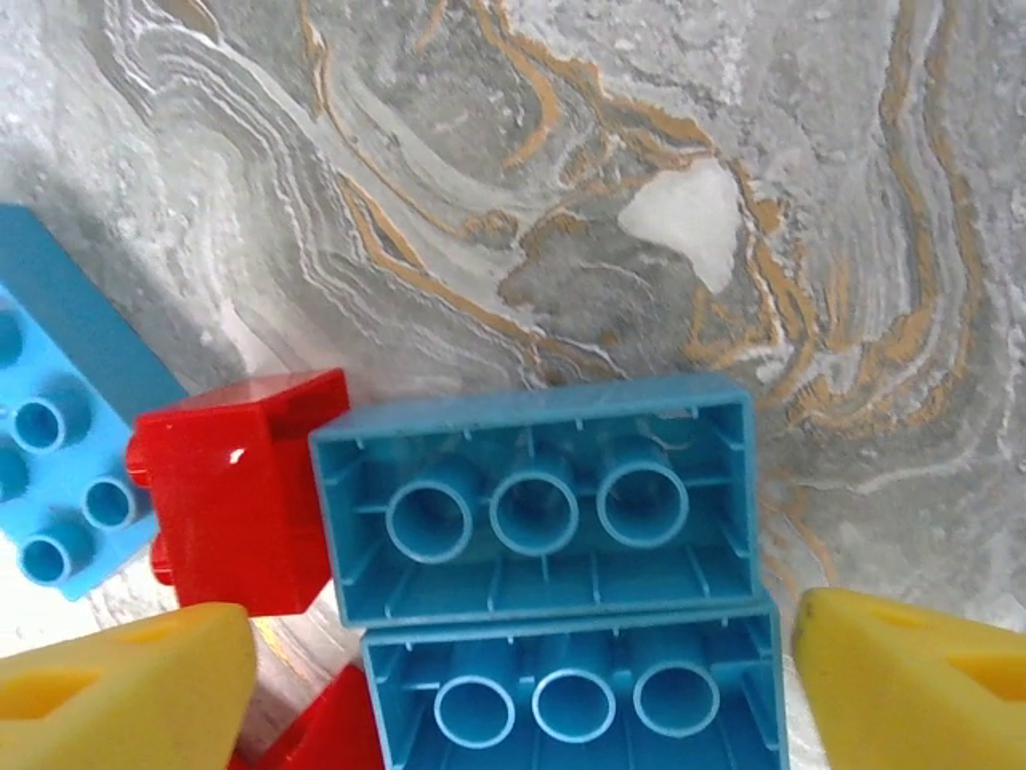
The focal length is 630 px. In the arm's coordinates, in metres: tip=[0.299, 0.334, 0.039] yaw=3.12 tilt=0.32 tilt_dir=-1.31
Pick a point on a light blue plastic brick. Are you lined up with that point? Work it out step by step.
Light blue plastic brick: at (664, 690)
Spot straight below the gripper: (522, 622)
Offset right in the image ≈ 0.021 m
Offset up in the image ≈ -0.014 m
Image right, in the arm's axes = (cos(yaw), sin(yaw)) = (cos(3.12), sin(3.12)) = (-1.000, 0.022)
Image up, in the arm's axes = (-sin(yaw), cos(yaw)) = (-0.022, -1.000)
Move = offset right × image right + offset up × image up = 0.021 × (-1.000, 0.022) + (-0.014) × (-0.022, -1.000) = (-0.021, 0.014) m
Goal = tip + move = (0.299, 0.334) + (-0.021, 0.014) = (0.278, 0.348) m
Length of the move = √((-0.021)² + 0.014²) = 0.025 m
Lined up (within 0.02 m)? 0.025 ≥ 0.02, so no
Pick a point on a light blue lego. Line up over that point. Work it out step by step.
Light blue lego: at (582, 498)
Spot straight below the gripper: (522, 622)
Offset right in the image ≈ 0.009 m
Offset up in the image ≈ 0.017 m
Image right, in the arm's axes = (cos(yaw), sin(yaw)) = (cos(3.12), sin(3.12)) = (-1.000, 0.022)
Image up, in the arm's axes = (-sin(yaw), cos(yaw)) = (-0.022, -1.000)
Move = offset right × image right + offset up × image up = 0.009 × (-1.000, 0.022) + 0.017 × (-0.022, -1.000) = (-0.009, -0.017) m
Goal = tip + move = (0.299, 0.334) + (-0.009, -0.017) = (0.290, 0.317) m
Length of the move = √((-0.009)² + (-0.017)²) = 0.019 m
Lined up before the move (within 0.02 m)? 0.019 < 0.02, so yes
